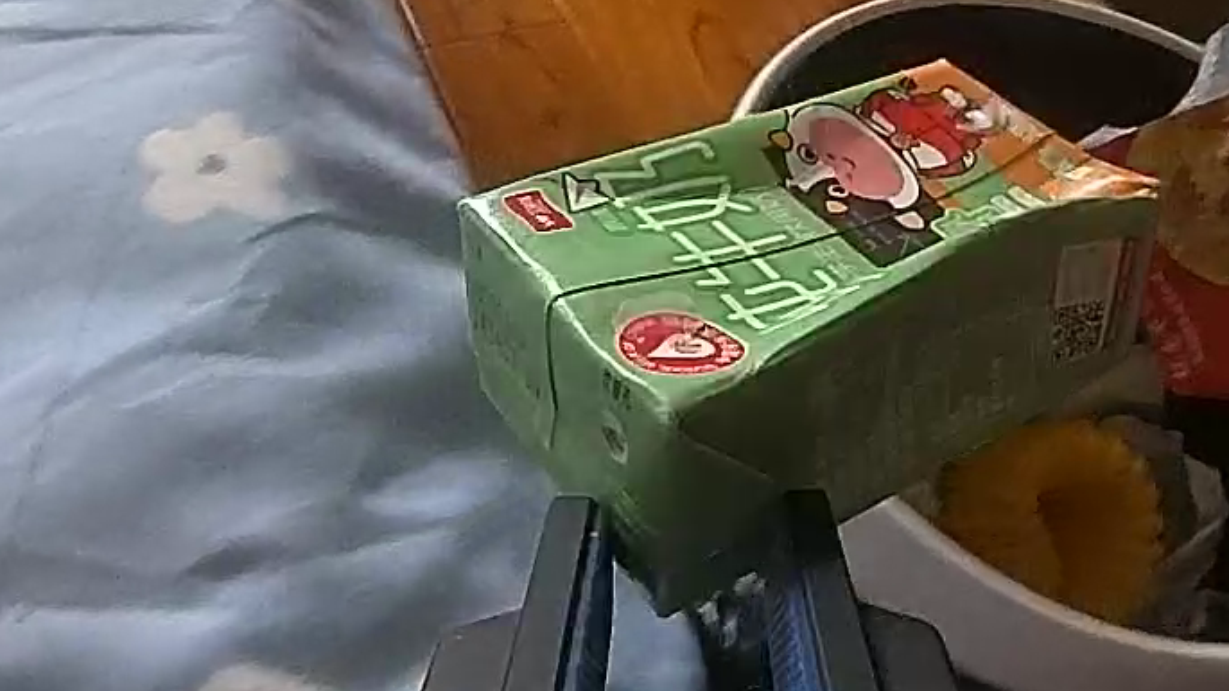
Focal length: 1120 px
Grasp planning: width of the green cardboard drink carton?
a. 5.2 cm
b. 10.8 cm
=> a.
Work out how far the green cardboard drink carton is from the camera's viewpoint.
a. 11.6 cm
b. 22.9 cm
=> a.
